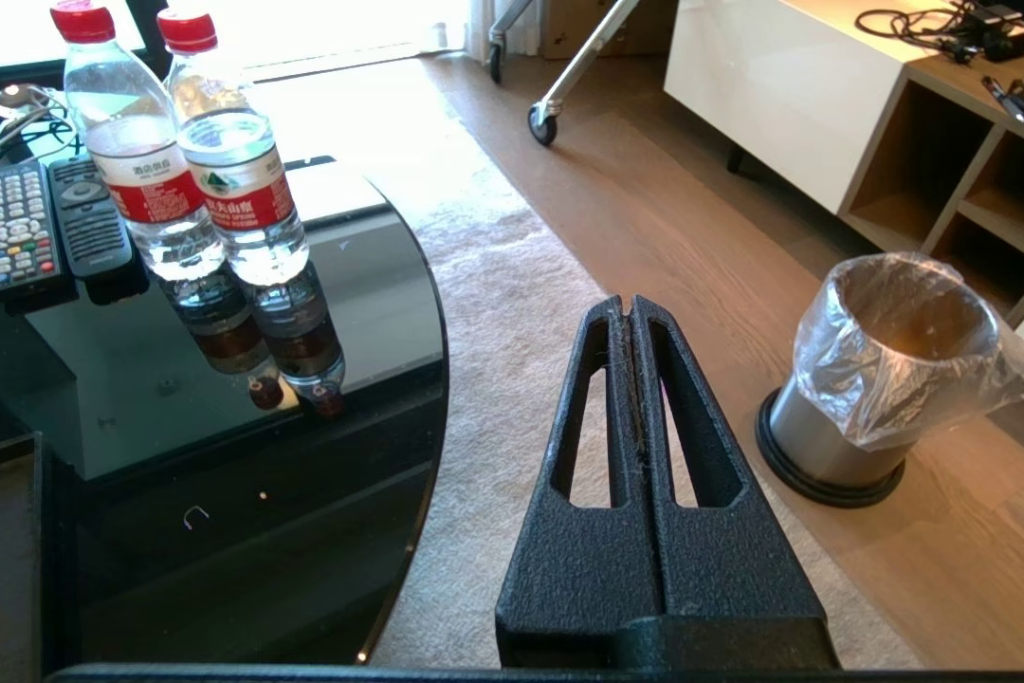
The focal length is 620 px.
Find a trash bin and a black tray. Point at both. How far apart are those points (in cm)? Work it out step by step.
Trash bin: at (890, 379), depth ≈ 68.9 cm
Black tray: at (4, 569), depth ≈ 34.2 cm
Difference across the image ≈ 67.3 cm
Depth difference = 68.9 - 34.2 = 34.7 cm
Straight-line distance = sqrt(difference across the image^2 + depth difference^2) = sqrt(67.3^2 + 34.7^2) = 75.7 cm
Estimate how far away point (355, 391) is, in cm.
44.1
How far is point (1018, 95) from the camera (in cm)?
89.0
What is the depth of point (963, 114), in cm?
113.8
